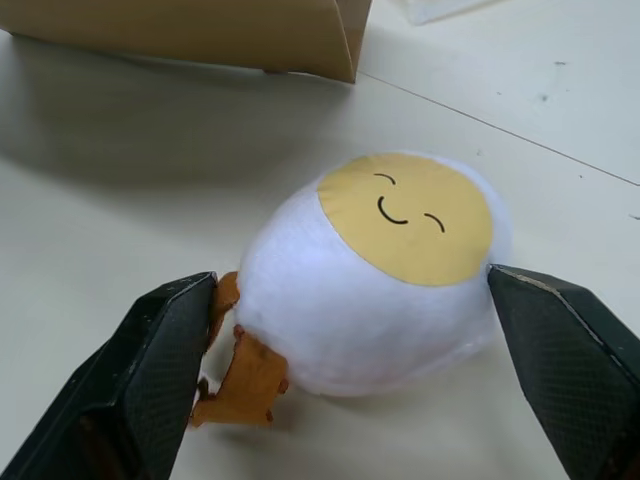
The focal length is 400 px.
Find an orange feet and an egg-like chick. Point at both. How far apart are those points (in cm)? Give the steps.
Orange feet: at (245, 365), depth: about 9.1 cm
Egg-like chick: at (375, 281), depth: about 9.4 cm
Difference across the image: about 3.6 cm
Depth difference = 9.4 - 9.1 = 0.3 cm
Total distance = sqrt(difference across the image^2 + depth difference^2) = sqrt(3.6^2 + 0.3^2) = 3.6 cm
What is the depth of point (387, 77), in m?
0.21
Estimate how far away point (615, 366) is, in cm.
5.9
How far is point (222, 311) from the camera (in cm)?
9.4
